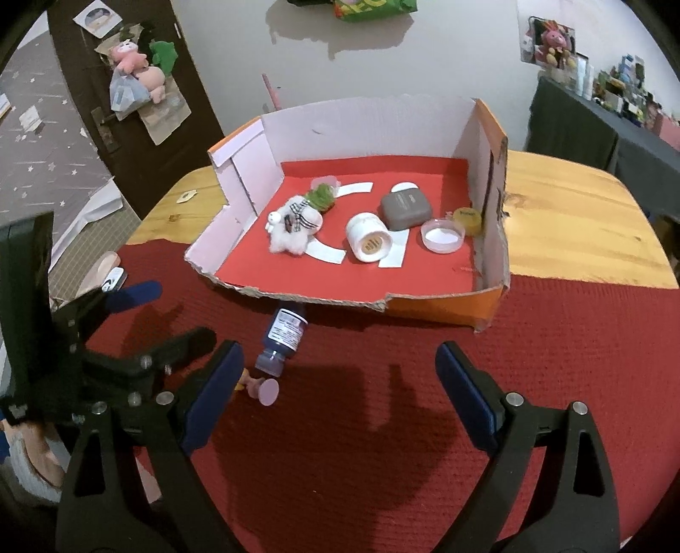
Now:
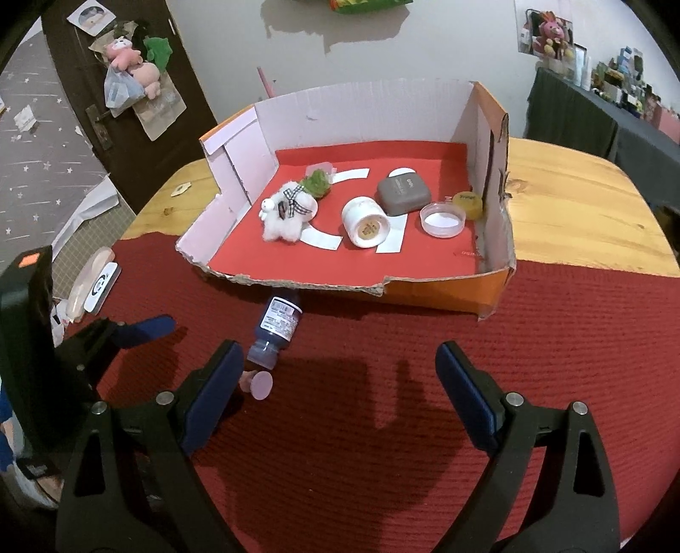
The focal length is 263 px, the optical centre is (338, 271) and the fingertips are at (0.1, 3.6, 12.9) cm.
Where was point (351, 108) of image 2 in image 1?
[356, 123]
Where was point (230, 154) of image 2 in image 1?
[237, 166]
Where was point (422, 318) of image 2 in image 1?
[421, 331]
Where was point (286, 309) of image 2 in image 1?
[292, 321]
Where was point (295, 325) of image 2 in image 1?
[301, 336]
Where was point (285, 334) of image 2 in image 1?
[291, 344]
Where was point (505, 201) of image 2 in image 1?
[502, 220]
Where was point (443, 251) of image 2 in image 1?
[442, 266]
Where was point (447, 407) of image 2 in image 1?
[444, 415]
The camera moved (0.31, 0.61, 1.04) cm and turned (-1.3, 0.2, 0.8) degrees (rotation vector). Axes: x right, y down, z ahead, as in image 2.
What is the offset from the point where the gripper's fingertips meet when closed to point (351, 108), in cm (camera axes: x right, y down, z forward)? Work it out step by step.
Match in image 1: (356, 123)
Lens distortion: too large to triangulate
Depth ≈ 26.8 cm
Right of the camera ≈ 1.6 cm
Down from the camera ≈ -19.3 cm
From the fingertips = (right, down, depth) − fingertips = (1.6, -19.3, 26.8) − (0.1, 3.6, 12.9) = (1.5, -22.9, 13.9) cm
Would the fingertips close on that exact spot? no
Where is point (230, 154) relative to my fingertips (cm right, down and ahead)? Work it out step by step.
Match in image 1: (237, 166)
Lens distortion: too large to triangulate
Depth ≈ 26.7 cm
Right of the camera ≈ -12.6 cm
Down from the camera ≈ -13.7 cm
From the fingertips = (right, down, depth) − fingertips = (-12.6, -13.7, 26.7) − (0.1, 3.6, 12.9) = (-12.7, -17.3, 13.8) cm
Would the fingertips close on that exact spot? no
